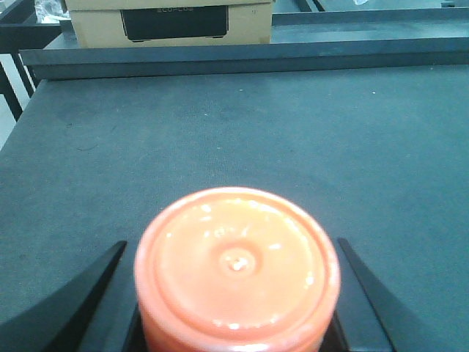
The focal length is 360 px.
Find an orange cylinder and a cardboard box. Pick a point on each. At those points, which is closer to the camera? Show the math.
Orange cylinder: pixel (237, 268), depth ≈ 8.5 cm
Cardboard box: pixel (105, 23), depth ≈ 80.2 cm
Depths: 8.5 < 80.2
Closer to the camera: orange cylinder
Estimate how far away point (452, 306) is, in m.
0.464
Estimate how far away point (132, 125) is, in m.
0.756
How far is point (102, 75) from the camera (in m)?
0.861
